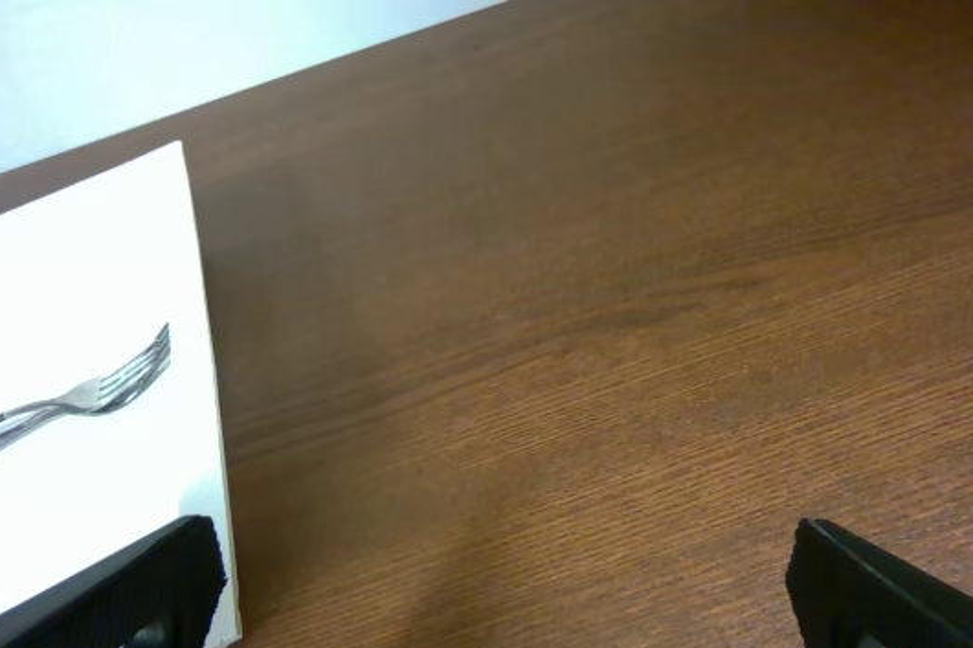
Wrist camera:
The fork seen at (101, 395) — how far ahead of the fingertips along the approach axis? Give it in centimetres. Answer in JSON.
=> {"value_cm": 19.7}
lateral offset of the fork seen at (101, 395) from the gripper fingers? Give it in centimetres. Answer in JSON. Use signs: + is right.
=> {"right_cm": -21.1}
